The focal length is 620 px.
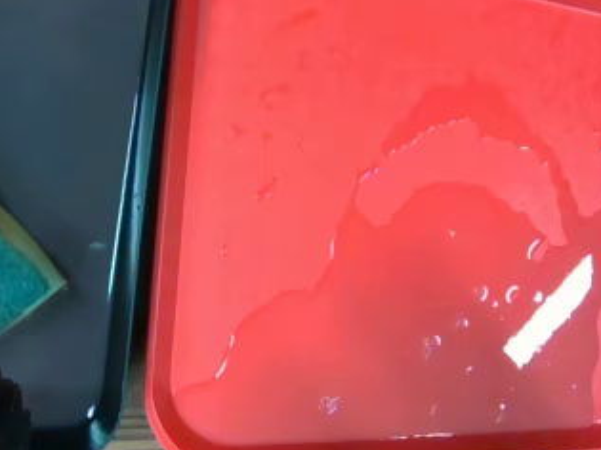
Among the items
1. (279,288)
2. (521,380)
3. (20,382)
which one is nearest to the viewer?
(20,382)

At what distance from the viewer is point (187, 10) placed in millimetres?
318

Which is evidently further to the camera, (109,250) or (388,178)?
(388,178)

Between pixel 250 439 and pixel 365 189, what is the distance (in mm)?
145

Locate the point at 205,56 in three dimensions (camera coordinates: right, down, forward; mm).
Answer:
(-50, -89, 324)

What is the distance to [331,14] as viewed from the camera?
0.345m

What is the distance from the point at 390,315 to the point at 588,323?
0.139 metres

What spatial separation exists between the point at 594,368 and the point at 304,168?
225 millimetres

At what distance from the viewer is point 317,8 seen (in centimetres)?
34.3

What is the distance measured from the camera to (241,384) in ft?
1.056

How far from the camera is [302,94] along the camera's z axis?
13.31 inches

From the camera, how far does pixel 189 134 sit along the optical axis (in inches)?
12.58

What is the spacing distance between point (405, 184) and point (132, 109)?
0.154m

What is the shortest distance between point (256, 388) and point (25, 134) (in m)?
0.168

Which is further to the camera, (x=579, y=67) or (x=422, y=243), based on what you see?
(x=579, y=67)

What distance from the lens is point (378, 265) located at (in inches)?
13.63

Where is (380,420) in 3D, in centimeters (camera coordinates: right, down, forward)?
(4.4, 10.7, 34.3)

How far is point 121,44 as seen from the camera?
1.022 feet

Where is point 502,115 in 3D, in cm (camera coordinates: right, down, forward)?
(12.6, -6.8, 37.5)

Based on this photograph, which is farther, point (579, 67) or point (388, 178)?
point (579, 67)

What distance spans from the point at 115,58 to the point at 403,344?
0.707ft

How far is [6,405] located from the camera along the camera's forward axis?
0.311ft

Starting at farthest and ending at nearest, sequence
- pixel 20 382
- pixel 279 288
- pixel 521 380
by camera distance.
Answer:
1. pixel 521 380
2. pixel 279 288
3. pixel 20 382
